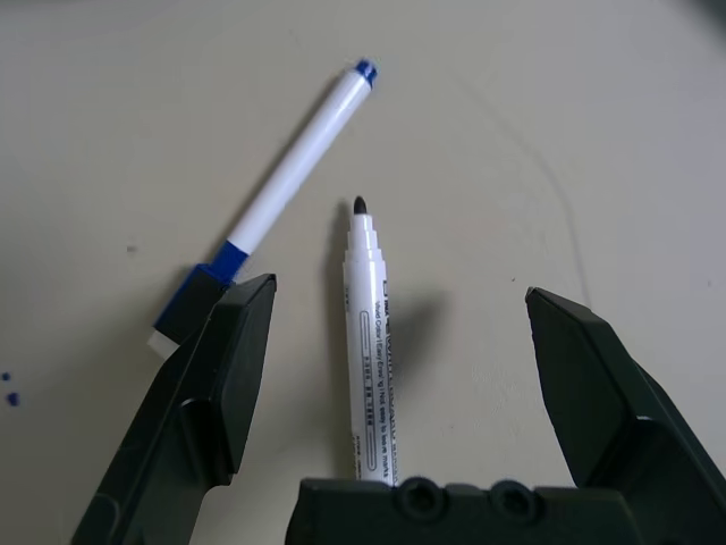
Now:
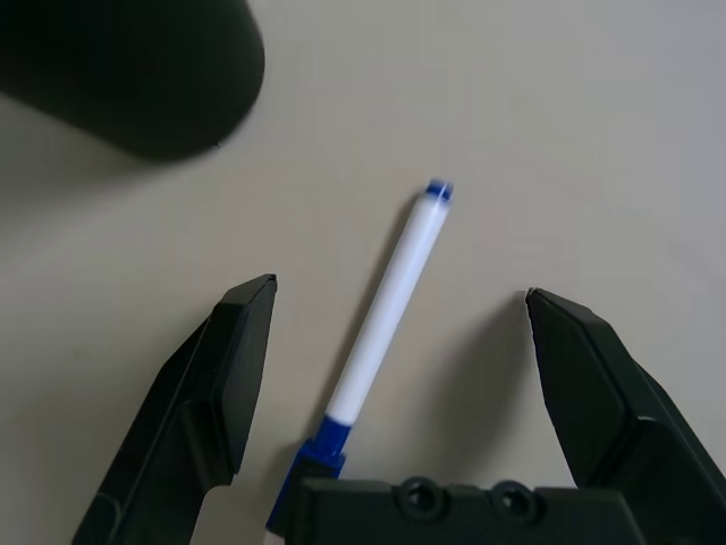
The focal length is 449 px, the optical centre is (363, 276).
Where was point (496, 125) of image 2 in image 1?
[421, 34]
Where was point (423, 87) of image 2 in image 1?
out of view
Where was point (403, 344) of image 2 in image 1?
[305, 206]
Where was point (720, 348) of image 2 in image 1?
[551, 253]
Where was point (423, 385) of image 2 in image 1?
[316, 243]
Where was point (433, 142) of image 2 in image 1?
[365, 36]
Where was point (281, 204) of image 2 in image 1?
[219, 60]
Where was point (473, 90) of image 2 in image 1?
out of view
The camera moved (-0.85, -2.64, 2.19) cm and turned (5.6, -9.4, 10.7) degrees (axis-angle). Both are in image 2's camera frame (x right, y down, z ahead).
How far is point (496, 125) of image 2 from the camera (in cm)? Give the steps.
Same point in image 1: (421, 34)
Lens distortion: small
Without the rotation = (421, 34) rotated by (-5.6, 9.4, -10.7) degrees = (451, 69)
Shift in y = 69 − 125 = -56 px
Pixels from centre = 69 − 276 = -207 px
Depth = (focal length × move down − pixels from centre × move ahead) / shift = (449 × (-2.64) − (-207) × 2.19) / (-56) = (-1185.36 − (-453.33)) / (-56) = -732.03 / (-56) = 13.1 cm
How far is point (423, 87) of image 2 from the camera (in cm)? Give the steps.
Same point in image 1: out of view, so can't triangulate
Depth by eye ≈ 12.9 cm
